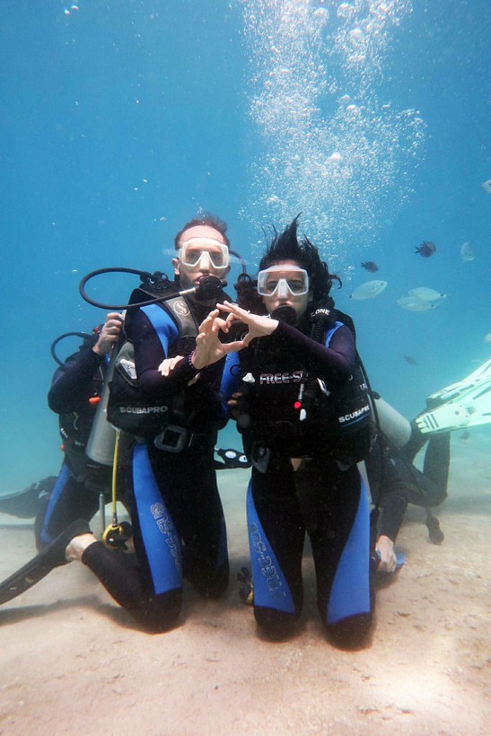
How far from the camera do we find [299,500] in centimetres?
331

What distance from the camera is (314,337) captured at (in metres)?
3.08

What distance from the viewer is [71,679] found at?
2.21 meters

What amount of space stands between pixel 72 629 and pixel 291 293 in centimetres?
314

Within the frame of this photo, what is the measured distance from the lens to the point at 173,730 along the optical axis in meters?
1.81

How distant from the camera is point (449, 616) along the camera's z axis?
275 centimetres

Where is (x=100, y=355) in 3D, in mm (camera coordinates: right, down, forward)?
(-1573, -132, 4109)

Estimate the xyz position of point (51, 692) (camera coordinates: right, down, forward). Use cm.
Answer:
(-107, 179, 209)

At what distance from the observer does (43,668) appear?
91.5 inches

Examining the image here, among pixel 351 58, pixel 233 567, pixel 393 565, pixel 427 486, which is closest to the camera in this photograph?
pixel 393 565

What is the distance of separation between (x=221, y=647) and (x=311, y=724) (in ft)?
3.01

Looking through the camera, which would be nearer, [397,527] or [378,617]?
[378,617]

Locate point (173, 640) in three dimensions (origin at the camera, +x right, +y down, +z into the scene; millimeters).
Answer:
(-513, 1946, 2697)

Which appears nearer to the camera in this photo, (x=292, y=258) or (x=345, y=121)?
(x=292, y=258)

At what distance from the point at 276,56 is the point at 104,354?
25641 mm

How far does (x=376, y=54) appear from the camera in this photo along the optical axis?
27719 millimetres

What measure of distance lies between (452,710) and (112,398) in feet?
9.76

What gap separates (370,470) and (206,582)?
243 cm

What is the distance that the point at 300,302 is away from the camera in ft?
10.6

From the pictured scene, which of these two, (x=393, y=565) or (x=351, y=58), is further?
(x=351, y=58)

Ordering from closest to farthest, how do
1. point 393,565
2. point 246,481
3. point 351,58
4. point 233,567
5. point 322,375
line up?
point 322,375 → point 393,565 → point 233,567 → point 246,481 → point 351,58

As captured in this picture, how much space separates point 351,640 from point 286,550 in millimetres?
702

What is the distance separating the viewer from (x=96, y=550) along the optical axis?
3.18m
